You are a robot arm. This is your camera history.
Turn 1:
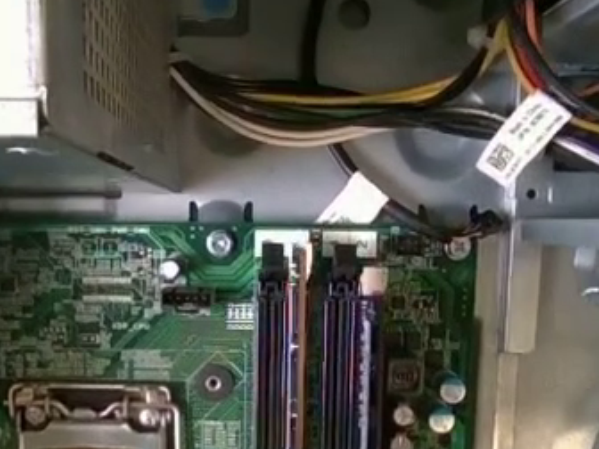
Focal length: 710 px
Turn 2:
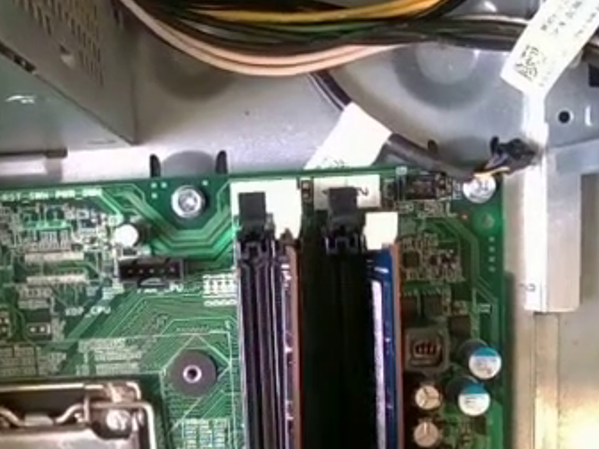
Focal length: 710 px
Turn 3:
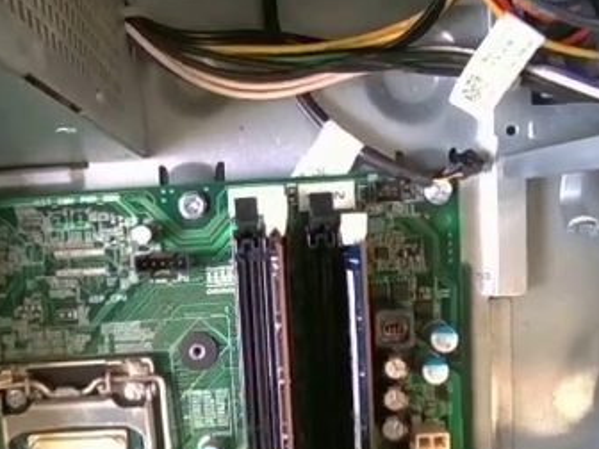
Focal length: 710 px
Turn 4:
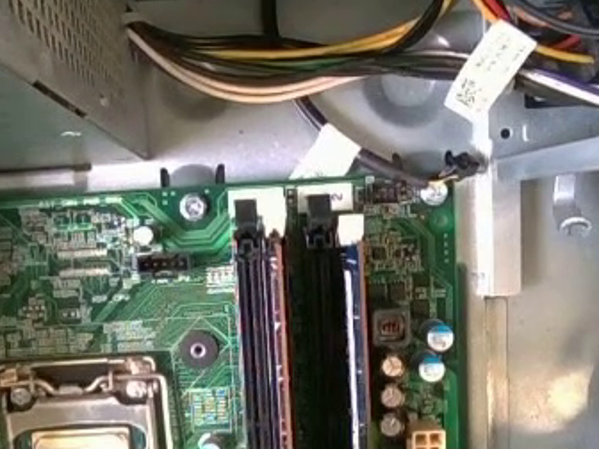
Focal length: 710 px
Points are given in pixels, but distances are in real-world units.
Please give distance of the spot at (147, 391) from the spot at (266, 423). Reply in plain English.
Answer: Around 3.8 cm, point to point.
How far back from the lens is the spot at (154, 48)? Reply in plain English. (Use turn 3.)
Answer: 19.3 cm from the camera.
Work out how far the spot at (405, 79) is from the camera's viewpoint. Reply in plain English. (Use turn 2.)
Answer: Approximately 19.0 cm.
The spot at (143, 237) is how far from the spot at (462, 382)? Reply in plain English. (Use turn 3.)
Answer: It's about 11.0 cm.
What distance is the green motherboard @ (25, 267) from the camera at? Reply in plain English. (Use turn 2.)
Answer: 17.2 cm, roughly.
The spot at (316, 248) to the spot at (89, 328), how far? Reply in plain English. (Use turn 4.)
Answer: It comes to 7.3 cm.
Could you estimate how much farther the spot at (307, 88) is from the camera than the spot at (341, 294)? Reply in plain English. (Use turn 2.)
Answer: The spot at (307, 88) sits 3.0 cm further back.
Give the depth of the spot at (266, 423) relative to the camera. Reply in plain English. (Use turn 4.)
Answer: Depth: 20.8 cm.
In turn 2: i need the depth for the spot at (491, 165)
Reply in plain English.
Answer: I'd estimate 17.9 cm.
